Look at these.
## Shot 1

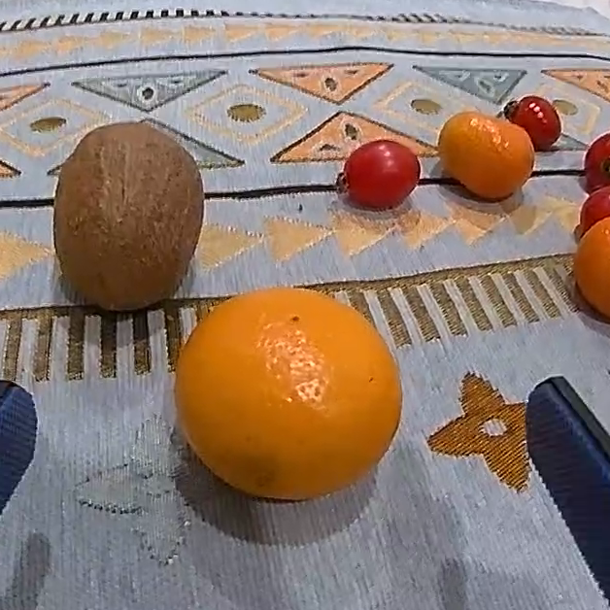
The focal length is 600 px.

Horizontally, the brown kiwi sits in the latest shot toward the left.
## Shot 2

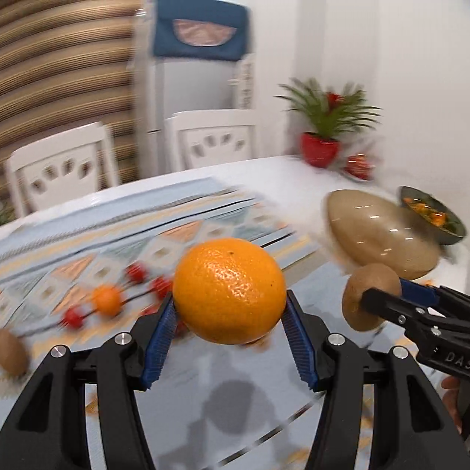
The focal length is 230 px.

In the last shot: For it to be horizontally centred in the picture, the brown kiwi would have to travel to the left.
